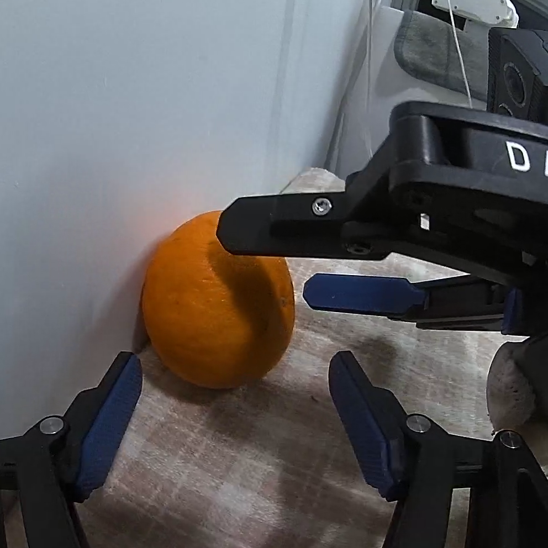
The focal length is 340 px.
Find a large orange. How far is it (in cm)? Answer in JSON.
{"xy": [217, 311], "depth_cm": 10.8}
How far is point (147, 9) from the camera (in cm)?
7.1
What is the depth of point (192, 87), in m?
0.108
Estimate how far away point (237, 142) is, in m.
0.161
